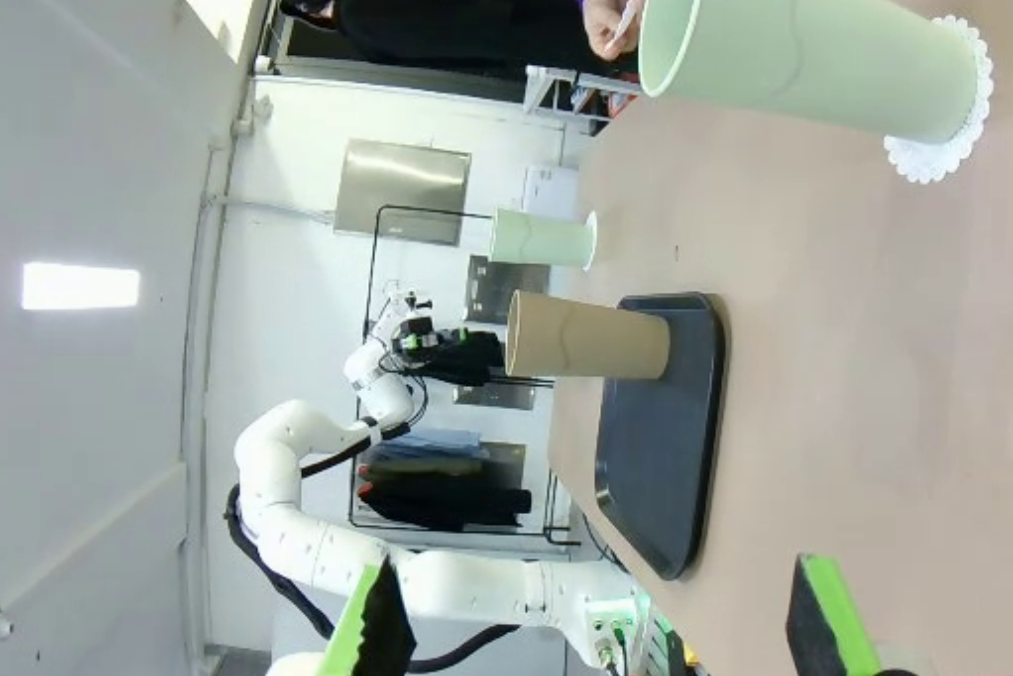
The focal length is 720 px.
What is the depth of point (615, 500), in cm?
84.9
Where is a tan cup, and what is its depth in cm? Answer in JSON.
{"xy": [560, 338], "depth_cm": 68.9}
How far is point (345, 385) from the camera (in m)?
4.353
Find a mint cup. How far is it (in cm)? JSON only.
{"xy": [748, 28], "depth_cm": 26.9}
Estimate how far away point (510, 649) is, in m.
4.513
